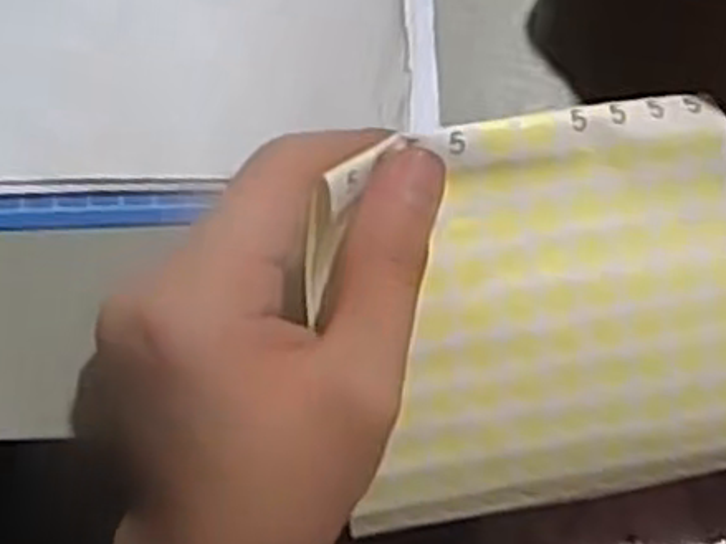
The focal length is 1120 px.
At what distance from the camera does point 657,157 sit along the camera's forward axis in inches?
12.09

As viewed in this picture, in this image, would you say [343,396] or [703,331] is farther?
[703,331]

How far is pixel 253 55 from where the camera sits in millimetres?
337

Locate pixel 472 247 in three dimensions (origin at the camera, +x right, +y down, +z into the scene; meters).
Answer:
(0.029, -0.007, 0.300)

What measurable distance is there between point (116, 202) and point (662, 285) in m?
0.16

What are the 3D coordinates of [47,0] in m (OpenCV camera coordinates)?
(-0.097, -0.084, 0.344)

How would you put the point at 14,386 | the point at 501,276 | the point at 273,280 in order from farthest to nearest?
1. the point at 14,386
2. the point at 501,276
3. the point at 273,280

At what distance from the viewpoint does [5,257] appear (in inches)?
13.24

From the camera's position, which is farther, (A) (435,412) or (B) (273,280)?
(A) (435,412)

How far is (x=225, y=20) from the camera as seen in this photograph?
34.0 centimetres

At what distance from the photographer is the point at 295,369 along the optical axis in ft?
0.88

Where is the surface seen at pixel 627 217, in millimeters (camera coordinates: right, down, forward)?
(73, -15, 307)

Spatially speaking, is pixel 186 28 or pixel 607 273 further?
pixel 186 28

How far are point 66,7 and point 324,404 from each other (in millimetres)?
158

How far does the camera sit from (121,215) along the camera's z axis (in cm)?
33.7

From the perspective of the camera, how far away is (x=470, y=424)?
0.31 metres

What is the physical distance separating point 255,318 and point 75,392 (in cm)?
9.3

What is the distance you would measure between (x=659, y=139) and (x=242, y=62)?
0.411 feet

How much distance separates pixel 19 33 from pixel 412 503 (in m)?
0.18

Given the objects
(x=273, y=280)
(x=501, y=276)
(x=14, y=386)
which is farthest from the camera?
(x=14, y=386)

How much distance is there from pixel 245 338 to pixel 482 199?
77 mm

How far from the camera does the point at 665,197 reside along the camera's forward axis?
30.9cm

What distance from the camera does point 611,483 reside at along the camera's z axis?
337 millimetres
